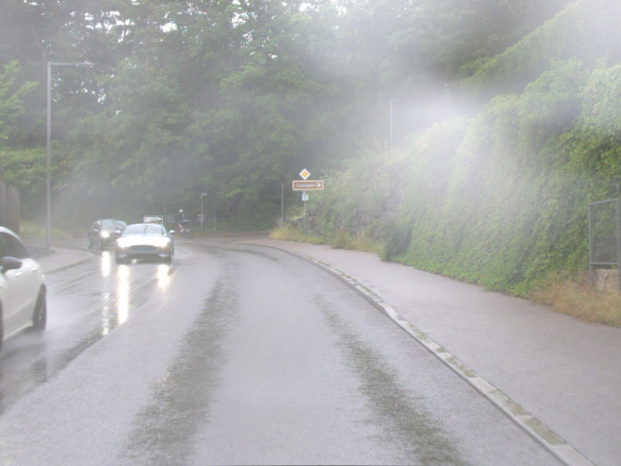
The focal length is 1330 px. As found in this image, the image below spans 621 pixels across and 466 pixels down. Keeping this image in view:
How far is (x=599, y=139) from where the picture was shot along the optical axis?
20499mm

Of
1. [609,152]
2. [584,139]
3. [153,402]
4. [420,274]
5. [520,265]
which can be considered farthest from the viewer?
[420,274]

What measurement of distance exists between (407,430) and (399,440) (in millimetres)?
412

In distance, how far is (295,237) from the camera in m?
68.1

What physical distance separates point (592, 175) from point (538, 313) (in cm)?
284

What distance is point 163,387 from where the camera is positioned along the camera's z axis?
11961mm

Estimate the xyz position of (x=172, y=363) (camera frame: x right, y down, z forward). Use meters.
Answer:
(-1.43, 1.34, 13.78)

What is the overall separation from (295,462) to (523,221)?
16.2 metres

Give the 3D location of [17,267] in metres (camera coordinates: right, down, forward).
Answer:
(-3.28, 0.38, 14.85)

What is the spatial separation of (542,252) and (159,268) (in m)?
24.2

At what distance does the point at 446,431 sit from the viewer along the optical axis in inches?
369

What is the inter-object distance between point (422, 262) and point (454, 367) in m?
19.9

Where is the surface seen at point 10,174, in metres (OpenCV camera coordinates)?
(-11.51, -2.25, 51.04)

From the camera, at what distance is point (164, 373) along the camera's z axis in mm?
12945

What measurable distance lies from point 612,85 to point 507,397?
11158 millimetres

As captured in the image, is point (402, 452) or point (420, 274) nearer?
point (402, 452)

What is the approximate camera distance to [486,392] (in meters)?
11.4

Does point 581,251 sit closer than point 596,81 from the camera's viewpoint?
Yes

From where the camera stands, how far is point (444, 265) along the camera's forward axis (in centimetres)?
2941

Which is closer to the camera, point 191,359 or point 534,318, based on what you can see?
point 191,359

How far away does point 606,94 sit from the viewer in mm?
21029

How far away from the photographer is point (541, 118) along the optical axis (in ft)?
73.4

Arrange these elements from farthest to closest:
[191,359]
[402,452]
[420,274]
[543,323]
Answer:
1. [420,274]
2. [543,323]
3. [191,359]
4. [402,452]
